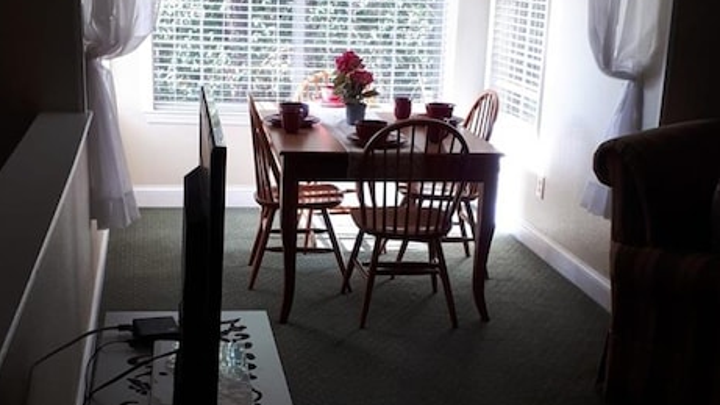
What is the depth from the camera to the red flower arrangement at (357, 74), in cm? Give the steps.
Edge pixels: (351, 50), (351, 103)
True size across the view ~ 26.0 cm
Apparent size = 103 - 50 = 53 px
Focal length ~ 1020 px
Depth = focal length * true size / apparent size = 1020 * 26.0 / 53 = 500.4 cm
